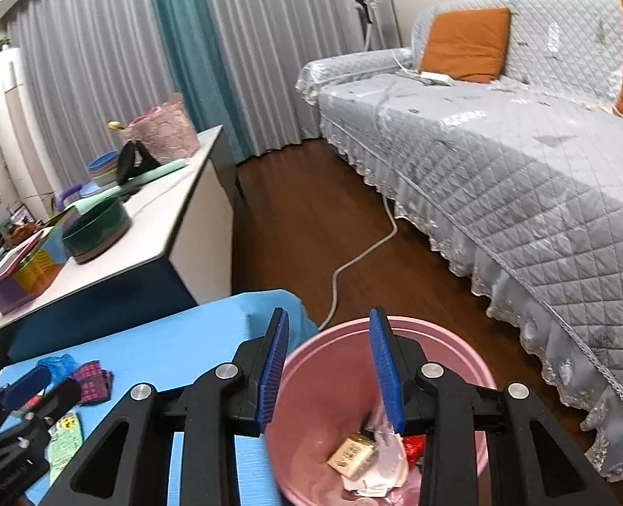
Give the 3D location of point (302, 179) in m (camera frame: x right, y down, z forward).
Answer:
(-0.048, -0.392, 1.531)

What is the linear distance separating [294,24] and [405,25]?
816 millimetres

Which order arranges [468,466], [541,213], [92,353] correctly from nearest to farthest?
[468,466]
[541,213]
[92,353]

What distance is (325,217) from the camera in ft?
3.759

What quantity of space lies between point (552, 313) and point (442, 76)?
939 mm

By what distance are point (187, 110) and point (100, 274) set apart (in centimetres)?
183.0

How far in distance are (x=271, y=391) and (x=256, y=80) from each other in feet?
7.121

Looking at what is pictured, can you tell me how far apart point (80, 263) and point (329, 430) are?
0.513 metres

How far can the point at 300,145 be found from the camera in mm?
2104

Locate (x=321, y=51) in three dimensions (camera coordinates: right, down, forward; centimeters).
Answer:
(5.3, -146.8, 177.3)

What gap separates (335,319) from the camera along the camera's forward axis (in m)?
0.726

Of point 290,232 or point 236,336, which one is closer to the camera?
point 236,336

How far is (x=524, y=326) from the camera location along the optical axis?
435 mm

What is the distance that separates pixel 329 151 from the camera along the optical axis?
1.808 metres

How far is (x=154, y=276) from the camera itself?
0.358 m

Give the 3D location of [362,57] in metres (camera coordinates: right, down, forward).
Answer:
(0.278, -1.130, 1.400)

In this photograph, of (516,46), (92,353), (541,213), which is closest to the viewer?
(541,213)

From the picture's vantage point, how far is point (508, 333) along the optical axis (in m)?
0.531

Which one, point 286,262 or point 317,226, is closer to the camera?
point 286,262

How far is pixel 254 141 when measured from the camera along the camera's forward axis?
2033 millimetres

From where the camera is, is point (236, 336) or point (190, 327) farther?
point (190, 327)

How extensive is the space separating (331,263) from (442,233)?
1.202 ft

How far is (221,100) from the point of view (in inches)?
69.73
